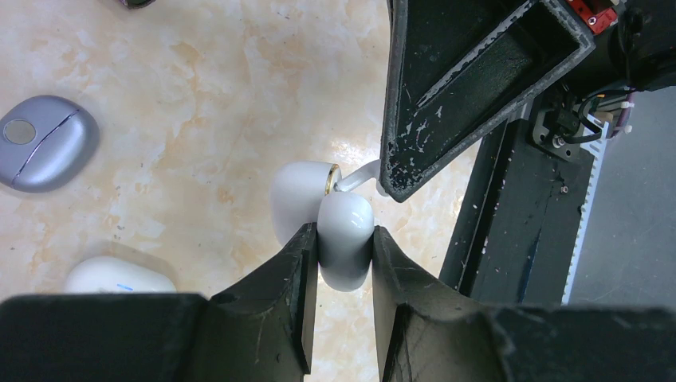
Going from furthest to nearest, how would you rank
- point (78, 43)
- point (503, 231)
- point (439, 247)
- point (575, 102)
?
1. point (575, 102)
2. point (503, 231)
3. point (439, 247)
4. point (78, 43)

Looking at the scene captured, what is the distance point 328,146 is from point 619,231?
37.5 centimetres

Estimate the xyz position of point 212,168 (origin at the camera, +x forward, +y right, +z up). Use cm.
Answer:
(26.5, -10.1, 1.8)

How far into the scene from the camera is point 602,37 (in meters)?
0.32

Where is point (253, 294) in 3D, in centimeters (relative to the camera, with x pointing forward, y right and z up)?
(7.7, -2.0, -2.3)

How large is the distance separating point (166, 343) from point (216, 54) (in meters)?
0.28

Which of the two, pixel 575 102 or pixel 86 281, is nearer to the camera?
pixel 86 281

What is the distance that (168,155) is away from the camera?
0.26m

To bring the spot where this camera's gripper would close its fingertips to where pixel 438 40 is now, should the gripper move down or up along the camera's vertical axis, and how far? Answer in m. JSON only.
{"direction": "up", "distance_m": 0.073}

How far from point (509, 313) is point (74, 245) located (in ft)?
0.93

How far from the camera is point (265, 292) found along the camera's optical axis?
0.258 ft

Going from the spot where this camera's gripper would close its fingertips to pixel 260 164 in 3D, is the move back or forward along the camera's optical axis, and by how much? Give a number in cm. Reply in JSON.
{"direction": "forward", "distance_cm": 12.8}

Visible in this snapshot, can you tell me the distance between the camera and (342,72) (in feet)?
1.00

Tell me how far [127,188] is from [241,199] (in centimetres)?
7.9

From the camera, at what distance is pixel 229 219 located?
0.27 meters

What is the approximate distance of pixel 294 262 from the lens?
0.10 meters

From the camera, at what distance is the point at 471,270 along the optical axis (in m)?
0.34

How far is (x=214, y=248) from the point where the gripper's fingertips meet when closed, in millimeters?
152

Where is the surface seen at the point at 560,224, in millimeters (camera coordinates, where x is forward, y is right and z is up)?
(378, 239, -37)

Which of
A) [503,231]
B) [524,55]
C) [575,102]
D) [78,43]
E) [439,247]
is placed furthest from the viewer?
[575,102]

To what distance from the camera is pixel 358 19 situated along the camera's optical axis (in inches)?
12.33

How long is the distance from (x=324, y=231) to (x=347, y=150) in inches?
7.16

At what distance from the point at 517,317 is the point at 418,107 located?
0.339 ft

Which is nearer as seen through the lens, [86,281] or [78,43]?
[86,281]

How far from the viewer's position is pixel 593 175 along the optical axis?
40.1cm

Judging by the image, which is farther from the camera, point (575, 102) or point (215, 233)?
point (575, 102)

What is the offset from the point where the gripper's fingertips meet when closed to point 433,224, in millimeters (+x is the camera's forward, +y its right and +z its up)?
(181, 86, -12)
